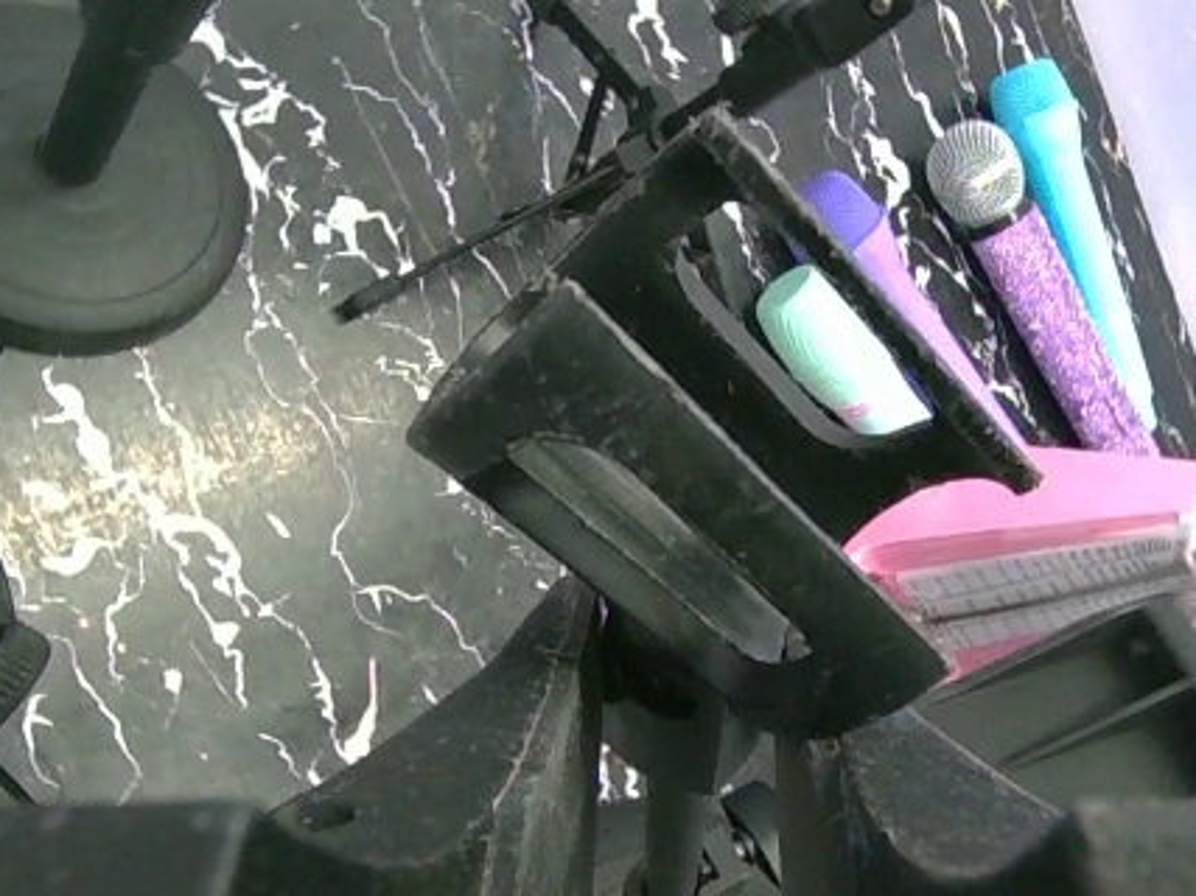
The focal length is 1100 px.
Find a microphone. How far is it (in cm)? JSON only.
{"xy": [970, 169], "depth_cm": 59.4}
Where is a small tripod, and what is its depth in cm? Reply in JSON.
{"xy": [796, 37], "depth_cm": 32.8}
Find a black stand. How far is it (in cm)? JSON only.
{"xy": [43, 177], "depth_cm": 32.6}
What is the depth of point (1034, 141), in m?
0.645
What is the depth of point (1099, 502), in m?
0.393
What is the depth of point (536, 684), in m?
0.105
